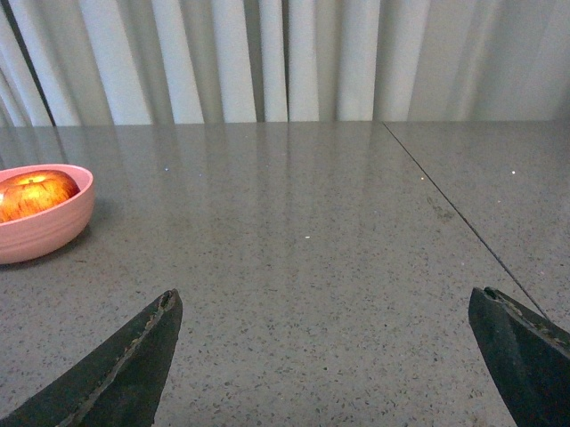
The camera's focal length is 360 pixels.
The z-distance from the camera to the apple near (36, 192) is 12.2 in.
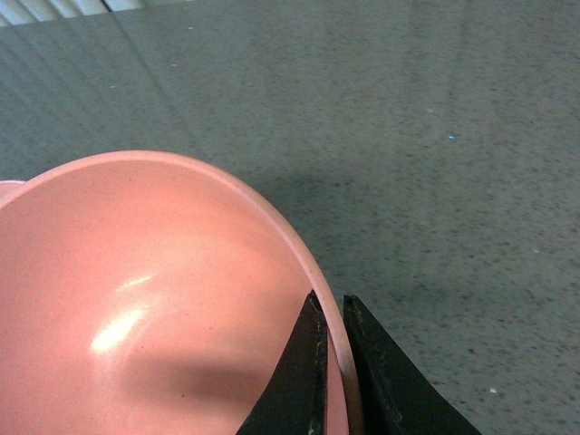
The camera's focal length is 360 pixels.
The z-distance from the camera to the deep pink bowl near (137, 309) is 5.6 in.
